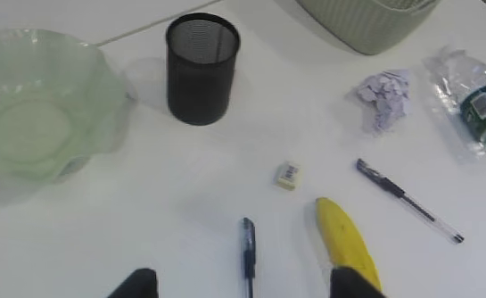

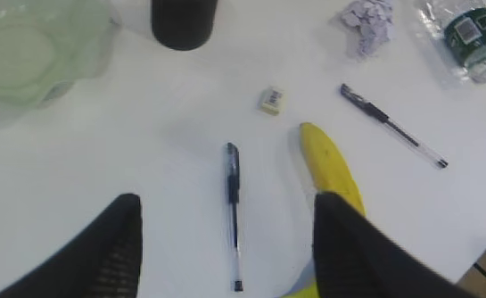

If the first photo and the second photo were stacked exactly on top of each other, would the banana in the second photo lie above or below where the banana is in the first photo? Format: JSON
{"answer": "above"}
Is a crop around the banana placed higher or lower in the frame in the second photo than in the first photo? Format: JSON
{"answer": "higher"}
